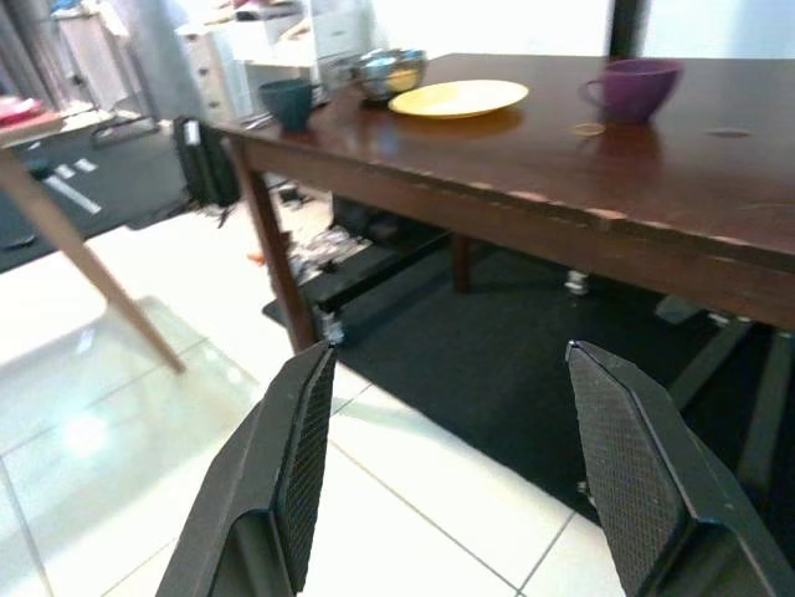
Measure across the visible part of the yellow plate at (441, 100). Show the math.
Physical size ≈ 20.8 cm
Edges: (389, 105), (526, 94)
Size in pixels = √((526 - 389)² + (105 - 94)²) = 137 px
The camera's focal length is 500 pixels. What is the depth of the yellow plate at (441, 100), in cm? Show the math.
Depth = focal length × physical size / size in pixels = 500 × 20.8 / 137 = 75.9 cm
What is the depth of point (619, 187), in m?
0.463
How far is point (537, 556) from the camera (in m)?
0.820
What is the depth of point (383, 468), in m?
0.994
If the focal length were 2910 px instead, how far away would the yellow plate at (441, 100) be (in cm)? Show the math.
Depth = focal length × physical size / size in pixels = 2910 × 20.8 / 137 = 441.8 cm
